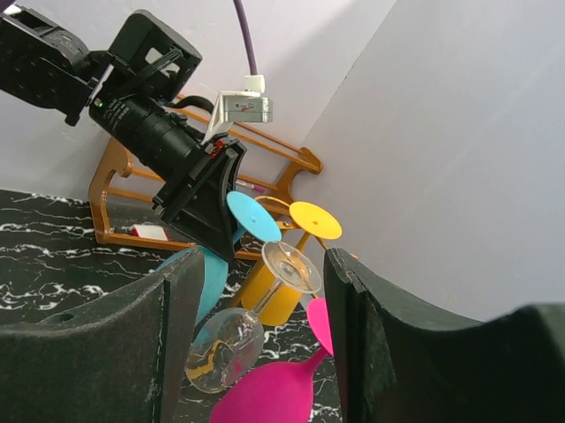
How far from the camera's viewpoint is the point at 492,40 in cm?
69.1

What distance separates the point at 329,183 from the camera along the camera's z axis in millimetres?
933

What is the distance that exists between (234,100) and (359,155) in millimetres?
617

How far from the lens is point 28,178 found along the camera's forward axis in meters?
0.71

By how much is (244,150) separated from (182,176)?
0.261 ft

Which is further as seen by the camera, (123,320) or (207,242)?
(207,242)

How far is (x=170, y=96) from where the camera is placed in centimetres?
33.0

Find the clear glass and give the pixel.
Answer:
(234, 348)

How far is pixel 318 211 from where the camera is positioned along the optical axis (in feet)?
1.54

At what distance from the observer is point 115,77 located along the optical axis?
31.8 cm

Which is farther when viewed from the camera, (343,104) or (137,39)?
(343,104)

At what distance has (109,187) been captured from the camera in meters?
0.77

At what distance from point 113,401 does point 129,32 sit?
0.32 m

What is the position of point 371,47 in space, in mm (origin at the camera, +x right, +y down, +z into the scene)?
(224, -428, 880)

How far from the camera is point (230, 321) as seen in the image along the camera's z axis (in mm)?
366

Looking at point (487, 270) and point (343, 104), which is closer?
point (487, 270)

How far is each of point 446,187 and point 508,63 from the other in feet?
0.86

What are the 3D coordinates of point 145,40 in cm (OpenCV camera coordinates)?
(-12.0, -15.3, 30.0)
